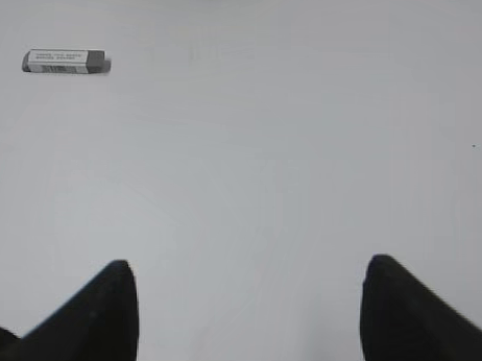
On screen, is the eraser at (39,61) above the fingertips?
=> yes
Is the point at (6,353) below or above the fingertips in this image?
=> below
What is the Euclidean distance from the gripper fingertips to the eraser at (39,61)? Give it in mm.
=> 337
